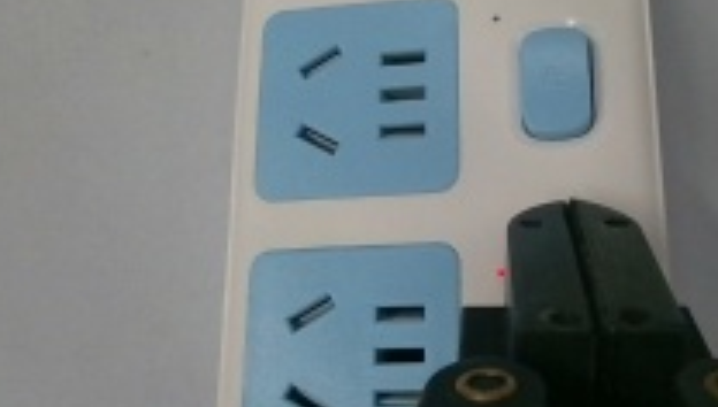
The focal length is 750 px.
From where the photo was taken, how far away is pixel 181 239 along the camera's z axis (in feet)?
0.54

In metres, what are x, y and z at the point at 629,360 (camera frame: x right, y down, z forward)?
(0.026, 0.015, 0.069)

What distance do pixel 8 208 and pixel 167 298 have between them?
0.148 ft

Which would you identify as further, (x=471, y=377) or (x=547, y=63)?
(x=547, y=63)

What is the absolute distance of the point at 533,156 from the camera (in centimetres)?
11.3

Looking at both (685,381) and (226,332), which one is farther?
(226,332)

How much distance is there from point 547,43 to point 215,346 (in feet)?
0.29

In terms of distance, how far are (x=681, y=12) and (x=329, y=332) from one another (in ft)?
0.31

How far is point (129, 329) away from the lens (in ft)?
0.53

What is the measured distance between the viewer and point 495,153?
116 mm

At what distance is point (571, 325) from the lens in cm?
7.1

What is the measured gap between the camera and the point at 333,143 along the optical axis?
4.95 inches

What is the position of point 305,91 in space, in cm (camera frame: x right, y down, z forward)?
(-0.8, -1.9, 12.9)

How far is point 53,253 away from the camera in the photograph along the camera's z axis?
0.17m

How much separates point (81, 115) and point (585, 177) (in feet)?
0.39

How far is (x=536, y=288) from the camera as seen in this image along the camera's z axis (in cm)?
7.7

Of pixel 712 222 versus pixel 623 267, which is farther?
pixel 712 222
